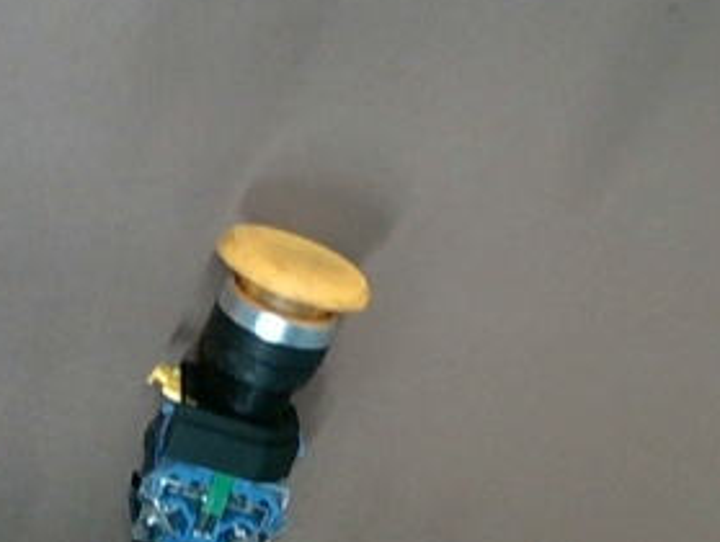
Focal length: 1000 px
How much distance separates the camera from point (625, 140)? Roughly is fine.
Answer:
0.27 m
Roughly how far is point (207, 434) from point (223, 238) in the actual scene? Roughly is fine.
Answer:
0.05 m
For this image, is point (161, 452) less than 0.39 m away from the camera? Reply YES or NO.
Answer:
YES
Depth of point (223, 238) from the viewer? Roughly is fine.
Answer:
0.24 m
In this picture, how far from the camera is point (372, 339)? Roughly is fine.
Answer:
0.27 m
